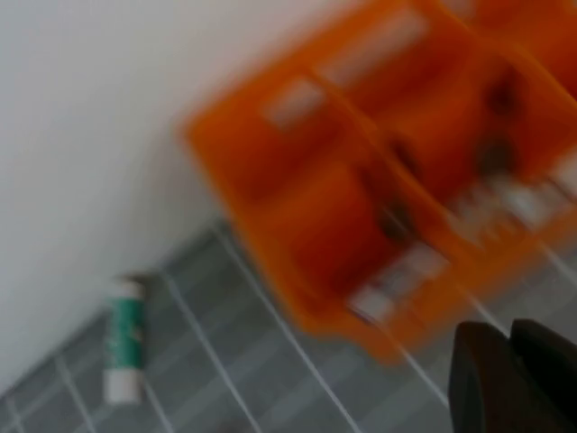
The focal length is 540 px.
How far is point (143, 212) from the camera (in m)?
0.345
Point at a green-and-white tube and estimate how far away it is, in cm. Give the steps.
Position in the image: (123, 373)
Opposite edges: (121, 403), (127, 280)
Size in pixels = √((127 − 121)² + (403 − 280)²) = 123 px
Real size ≈ 8.3 cm
Depth = focal length × real size / size in pixels = 540 × 8.3 / 123 = 36.4 cm
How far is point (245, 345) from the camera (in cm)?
34.6
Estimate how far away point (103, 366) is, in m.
0.387
